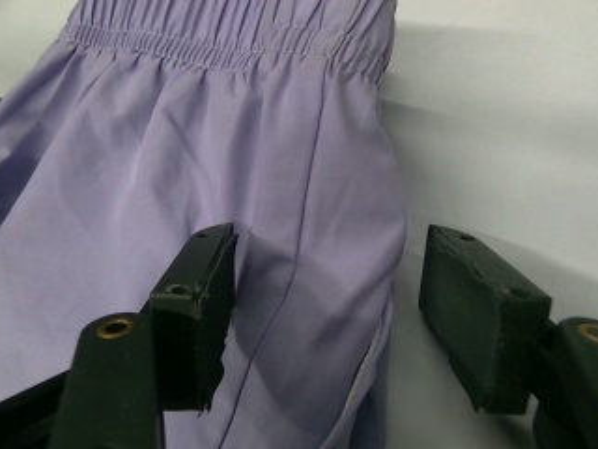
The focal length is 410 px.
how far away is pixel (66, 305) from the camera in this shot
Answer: 11.8 centimetres
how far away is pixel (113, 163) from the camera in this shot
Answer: 12.7 centimetres
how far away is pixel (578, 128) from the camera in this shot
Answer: 11.4 centimetres
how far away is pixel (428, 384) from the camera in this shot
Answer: 10.1 centimetres
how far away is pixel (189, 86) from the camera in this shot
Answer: 11.4 centimetres
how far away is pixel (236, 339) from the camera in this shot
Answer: 9.0 centimetres
